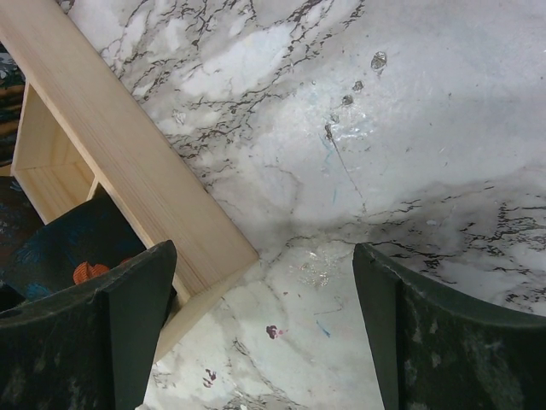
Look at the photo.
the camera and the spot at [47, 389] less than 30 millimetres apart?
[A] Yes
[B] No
B
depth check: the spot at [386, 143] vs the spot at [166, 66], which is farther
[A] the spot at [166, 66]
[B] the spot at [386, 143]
A
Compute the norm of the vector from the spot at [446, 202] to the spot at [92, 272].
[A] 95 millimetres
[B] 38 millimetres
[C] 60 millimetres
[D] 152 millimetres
D
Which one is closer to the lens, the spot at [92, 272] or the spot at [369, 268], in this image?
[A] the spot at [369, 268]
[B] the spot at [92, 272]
A
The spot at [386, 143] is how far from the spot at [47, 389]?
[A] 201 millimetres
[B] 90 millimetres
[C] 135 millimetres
C
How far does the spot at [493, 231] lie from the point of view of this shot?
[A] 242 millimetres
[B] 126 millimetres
B
